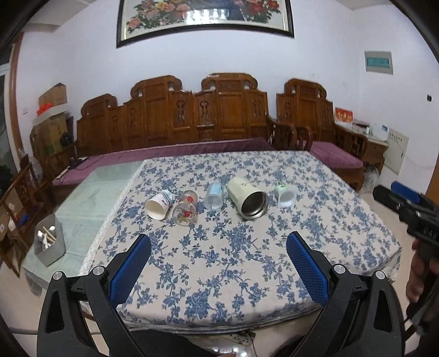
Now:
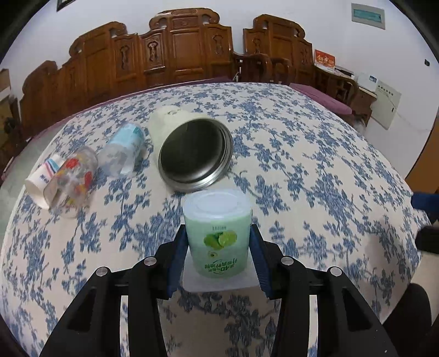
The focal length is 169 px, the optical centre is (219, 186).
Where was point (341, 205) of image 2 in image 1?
[318, 229]
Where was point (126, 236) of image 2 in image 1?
[223, 234]
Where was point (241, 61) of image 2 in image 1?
[274, 126]
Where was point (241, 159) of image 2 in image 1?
[271, 208]
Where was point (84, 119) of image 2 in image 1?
[163, 165]
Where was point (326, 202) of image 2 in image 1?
[310, 227]
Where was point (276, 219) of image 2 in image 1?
[284, 232]
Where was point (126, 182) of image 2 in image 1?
[216, 213]
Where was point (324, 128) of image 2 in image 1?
[323, 188]
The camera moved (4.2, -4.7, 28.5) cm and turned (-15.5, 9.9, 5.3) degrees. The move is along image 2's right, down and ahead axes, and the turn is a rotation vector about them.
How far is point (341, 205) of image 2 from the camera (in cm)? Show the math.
In image 1: (318, 229)
Lens distortion: too large to triangulate
Depth by eye ≈ 19.4 cm
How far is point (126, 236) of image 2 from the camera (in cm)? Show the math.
In image 1: (223, 234)
Lens distortion: too large to triangulate
Depth by eye ≈ 16.4 cm
